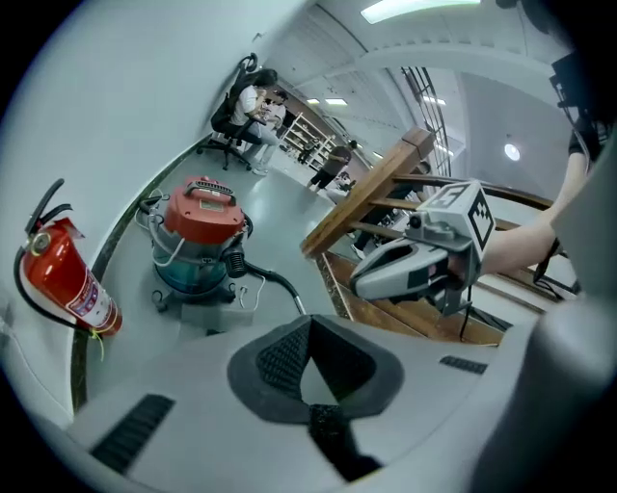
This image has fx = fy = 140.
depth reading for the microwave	Not in frame
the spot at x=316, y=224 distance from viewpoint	1.89 meters
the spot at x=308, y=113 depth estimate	4.33 meters
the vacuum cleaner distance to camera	0.31 meters
